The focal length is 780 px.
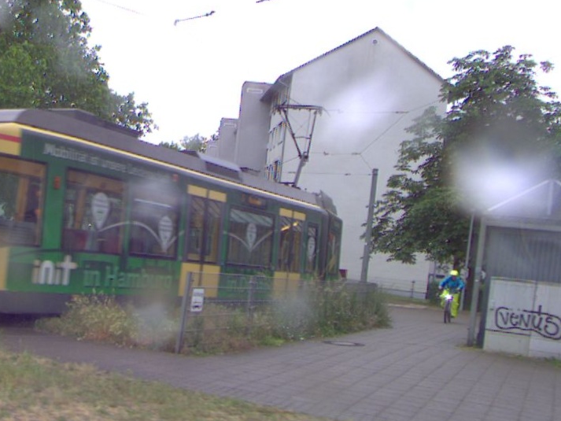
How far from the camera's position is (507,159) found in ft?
132

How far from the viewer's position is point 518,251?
640 inches

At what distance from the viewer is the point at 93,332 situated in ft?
36.1

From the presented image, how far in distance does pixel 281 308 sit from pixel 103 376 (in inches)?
269

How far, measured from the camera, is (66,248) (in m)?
11.8

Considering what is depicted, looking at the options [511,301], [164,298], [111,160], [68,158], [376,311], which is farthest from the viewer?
[376,311]

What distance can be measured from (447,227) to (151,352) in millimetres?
30835

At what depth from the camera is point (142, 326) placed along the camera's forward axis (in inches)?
430

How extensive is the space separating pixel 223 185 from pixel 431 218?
27030mm

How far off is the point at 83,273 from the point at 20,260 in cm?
138

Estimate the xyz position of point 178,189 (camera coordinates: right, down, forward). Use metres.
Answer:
(-1.95, -0.40, 14.72)

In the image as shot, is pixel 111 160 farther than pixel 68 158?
Yes

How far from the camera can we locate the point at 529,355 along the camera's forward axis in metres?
15.7

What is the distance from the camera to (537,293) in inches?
621

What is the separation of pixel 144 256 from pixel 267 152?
50.4 metres

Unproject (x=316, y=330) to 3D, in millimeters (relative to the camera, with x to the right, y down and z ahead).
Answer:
(658, 2301, 15939)

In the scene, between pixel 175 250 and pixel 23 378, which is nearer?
pixel 23 378

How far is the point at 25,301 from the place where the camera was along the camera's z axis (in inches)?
438

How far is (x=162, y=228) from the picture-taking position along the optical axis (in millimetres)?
14277

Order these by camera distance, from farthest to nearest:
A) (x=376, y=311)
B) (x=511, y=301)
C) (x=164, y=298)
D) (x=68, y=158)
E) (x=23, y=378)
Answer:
1. (x=376, y=311)
2. (x=511, y=301)
3. (x=164, y=298)
4. (x=68, y=158)
5. (x=23, y=378)

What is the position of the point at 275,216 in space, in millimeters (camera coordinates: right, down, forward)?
(-173, 132, 18695)

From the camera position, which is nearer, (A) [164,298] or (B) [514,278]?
(A) [164,298]

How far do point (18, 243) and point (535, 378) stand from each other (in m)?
7.85
